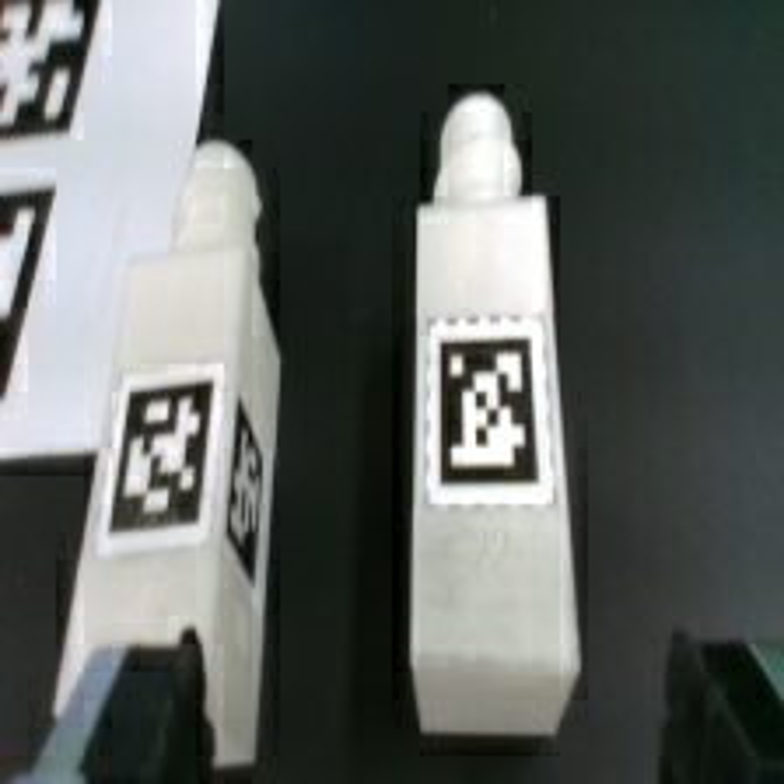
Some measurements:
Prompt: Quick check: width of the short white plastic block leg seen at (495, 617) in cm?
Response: About 2.9 cm, judging by the image.

